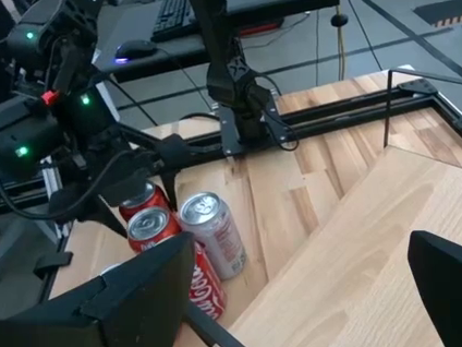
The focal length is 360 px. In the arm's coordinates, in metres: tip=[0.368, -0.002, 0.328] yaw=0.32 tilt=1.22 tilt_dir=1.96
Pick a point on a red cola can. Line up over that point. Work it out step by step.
Red cola can: pixel (153, 225)
Going straight down, the gripper lands: below the image
Gap right in the image ≈ -0.199 m
Gap up in the image ≈ 0.224 m
Image right, in the arm's axes = (cos(yaw), sin(yaw)) = (cos(0.32), sin(0.32)) = (0.949, 0.315)
Image up, in the arm's axes = (-sin(yaw), cos(yaw)) = (-0.315, 0.949)
Move = gap right × image right + gap up × image up = -0.199 × (0.949, 0.315) + 0.224 × (-0.315, 0.949) = (-0.259, 0.150) m
Goal = tip + move = (0.368, -0.002) + (-0.259, 0.150) = (0.109, 0.148) m
Length of the move = √((-0.259)² + 0.150²) = 0.299 m
Lined up before moving (within 0.02 m)? 0.299 ≥ 0.02, so no
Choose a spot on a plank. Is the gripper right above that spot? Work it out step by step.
Plank: pixel (317, 326)
Going straight down, the gripper lands: below the image
Gap right in the image ≈ -0.014 m
Gap up in the image ≈ 0.122 m
Image right, in the arm's axes = (cos(yaw), sin(yaw)) = (cos(0.32), sin(0.32)) = (0.949, 0.315)
Image up, in the arm's axes = (-sin(yaw), cos(yaw)) = (-0.315, 0.949)
Move = gap right × image right + gap up × image up = -0.014 × (0.949, 0.315) + 0.122 × (-0.315, 0.949) = (-0.052, 0.111) m
Goal = tip + move = (0.368, -0.002) + (-0.052, 0.111) = (0.316, 0.109) m
Length of the move = √((-0.052)² + 0.111²) = 0.123 m
Lined up (within 0.02 m)? 0.123 ≥ 0.02, so no
